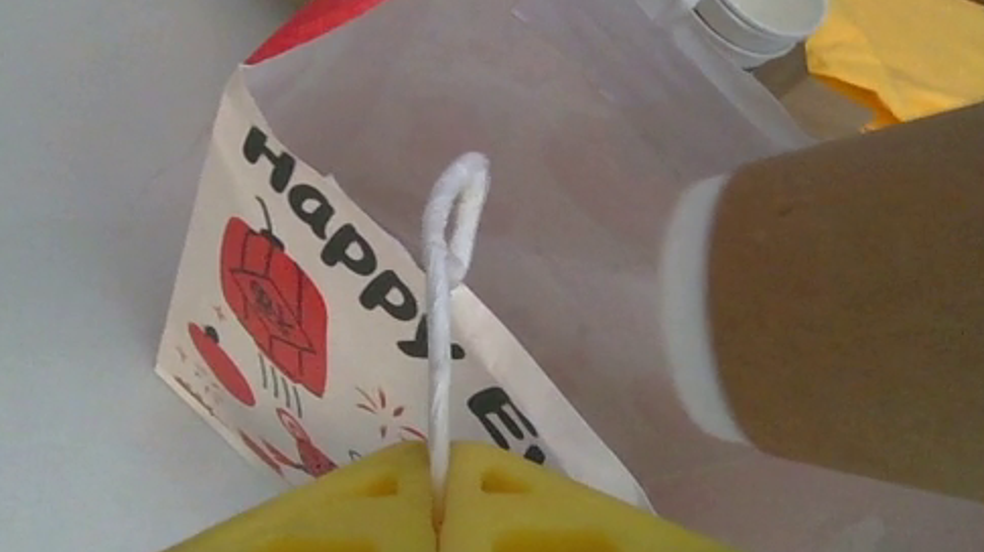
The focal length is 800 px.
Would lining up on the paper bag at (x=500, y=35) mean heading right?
Yes.
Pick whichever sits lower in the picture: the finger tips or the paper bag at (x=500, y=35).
The finger tips.
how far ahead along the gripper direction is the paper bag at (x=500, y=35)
7.8 inches.
